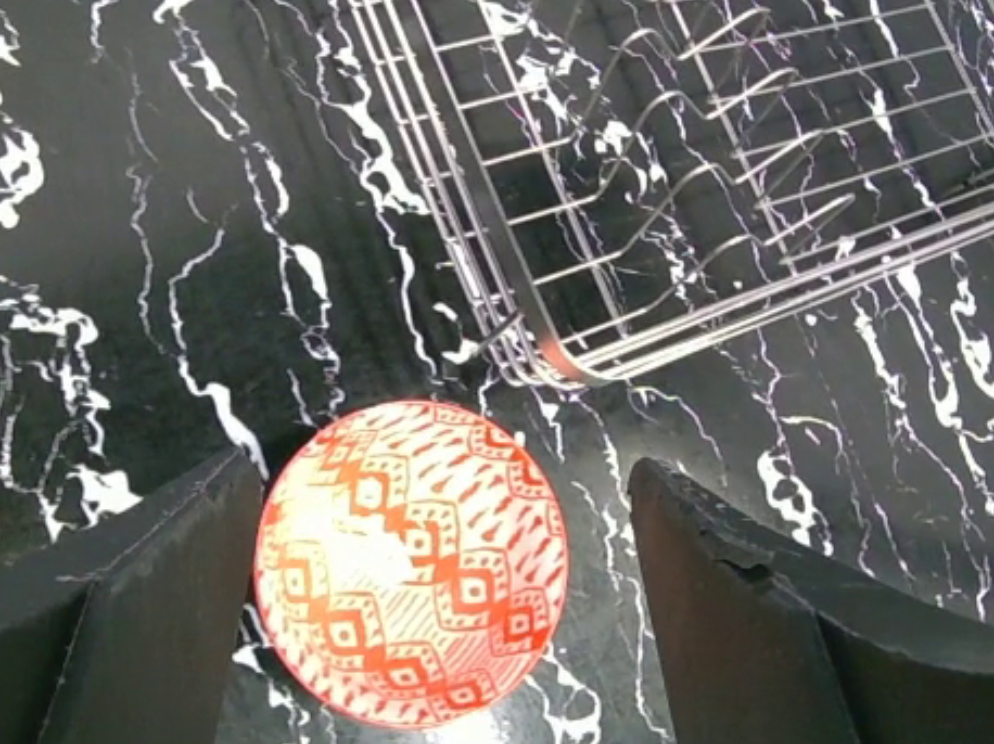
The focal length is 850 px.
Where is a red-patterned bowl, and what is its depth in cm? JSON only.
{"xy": [409, 562], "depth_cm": 29.7}
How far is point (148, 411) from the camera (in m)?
0.342
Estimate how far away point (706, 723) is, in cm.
10.7
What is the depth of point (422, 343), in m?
0.387
